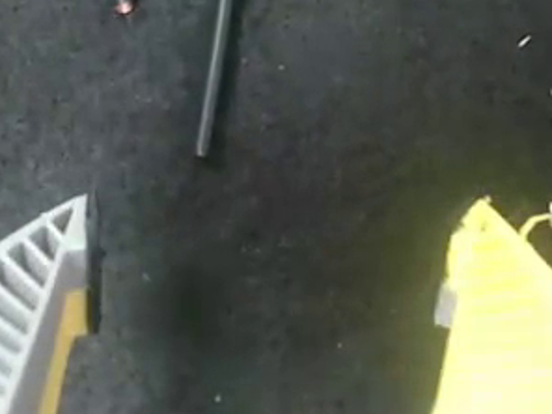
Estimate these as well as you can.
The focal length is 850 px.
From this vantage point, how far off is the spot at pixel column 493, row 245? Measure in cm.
12.0
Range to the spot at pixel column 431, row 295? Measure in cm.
14.5
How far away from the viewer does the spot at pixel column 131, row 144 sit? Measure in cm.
14.3
